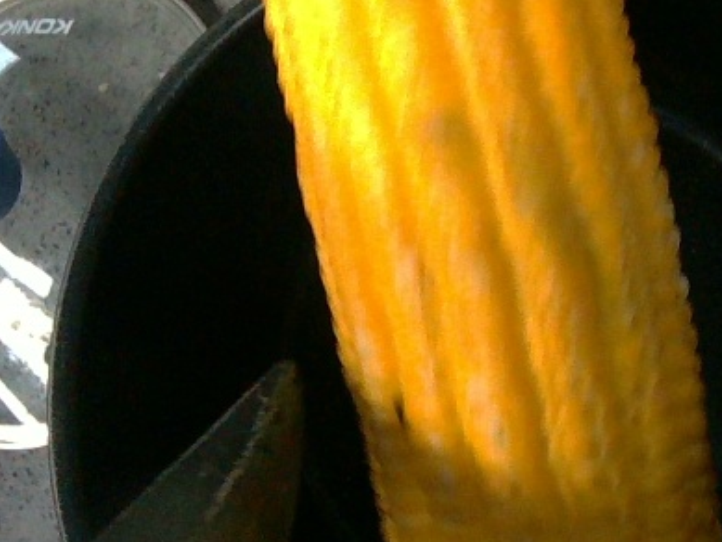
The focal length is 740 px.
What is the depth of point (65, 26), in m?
0.255
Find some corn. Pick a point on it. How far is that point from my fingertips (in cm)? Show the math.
Where the fingertips would meet: pixel (502, 378), depth ≈ 10.0 cm
Corn: pixel (483, 180), depth ≈ 8.1 cm
Ahead = object depth - fingertip depth = 8.1 - 10.0 = -1.9 cm
Right of the fingertips ≈ -0.4 cm
Down from the fingertips ≈ -2.6 cm
Straight-line distance = √(ahead² + right² + down²) = √((-1.9)² + (-0.4)² + (-2.6)²) = 3.2 cm
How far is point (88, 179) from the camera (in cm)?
24.6
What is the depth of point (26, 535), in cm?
23.3
